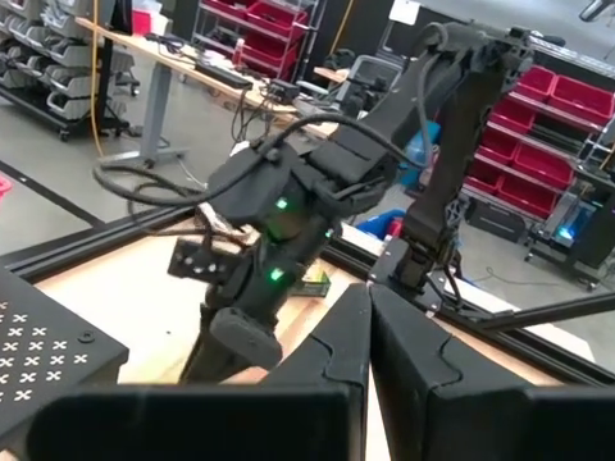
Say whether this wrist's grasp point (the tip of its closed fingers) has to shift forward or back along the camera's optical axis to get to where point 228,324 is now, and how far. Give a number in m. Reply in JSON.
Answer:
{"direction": "forward", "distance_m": 0.192}

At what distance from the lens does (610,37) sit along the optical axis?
13.232 feet

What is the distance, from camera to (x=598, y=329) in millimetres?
2674

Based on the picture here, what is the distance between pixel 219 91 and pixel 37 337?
197.7 cm

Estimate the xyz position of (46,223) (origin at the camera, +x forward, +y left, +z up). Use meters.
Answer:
(1.964, 1.194, 0.032)

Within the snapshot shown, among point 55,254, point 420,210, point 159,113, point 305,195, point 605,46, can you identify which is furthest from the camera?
point 605,46

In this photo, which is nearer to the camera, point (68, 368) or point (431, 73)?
point (68, 368)

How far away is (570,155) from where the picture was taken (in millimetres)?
3570

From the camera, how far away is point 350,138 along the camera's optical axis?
0.384 meters

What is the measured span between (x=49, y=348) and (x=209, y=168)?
2931 mm

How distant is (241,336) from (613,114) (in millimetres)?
4365

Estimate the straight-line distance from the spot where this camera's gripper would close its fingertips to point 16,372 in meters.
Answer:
0.206

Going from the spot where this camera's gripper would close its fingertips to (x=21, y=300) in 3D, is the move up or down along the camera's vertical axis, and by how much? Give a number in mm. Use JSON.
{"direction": "down", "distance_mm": 23}

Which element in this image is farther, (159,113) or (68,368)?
(159,113)

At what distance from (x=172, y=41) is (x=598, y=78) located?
3.683 m

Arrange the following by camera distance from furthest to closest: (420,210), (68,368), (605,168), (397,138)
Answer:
1. (605,168)
2. (420,210)
3. (397,138)
4. (68,368)

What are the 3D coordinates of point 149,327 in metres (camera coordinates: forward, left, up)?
(0.460, 0.172, -0.106)

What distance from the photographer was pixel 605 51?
404.7 centimetres

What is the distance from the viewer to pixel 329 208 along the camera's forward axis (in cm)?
34.7

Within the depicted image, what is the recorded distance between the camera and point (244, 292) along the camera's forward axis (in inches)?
13.76

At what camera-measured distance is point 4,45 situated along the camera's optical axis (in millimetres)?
2772

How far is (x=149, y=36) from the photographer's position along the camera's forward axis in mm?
2353

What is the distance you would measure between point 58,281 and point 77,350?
0.281 meters

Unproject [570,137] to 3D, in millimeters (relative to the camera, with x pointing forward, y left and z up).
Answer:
(3620, -2396, 845)

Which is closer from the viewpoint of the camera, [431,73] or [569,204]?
[431,73]

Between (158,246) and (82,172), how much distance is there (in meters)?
2.168

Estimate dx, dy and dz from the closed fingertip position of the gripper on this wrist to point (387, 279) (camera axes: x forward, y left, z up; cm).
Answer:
(56.6, -11.6, -6.1)
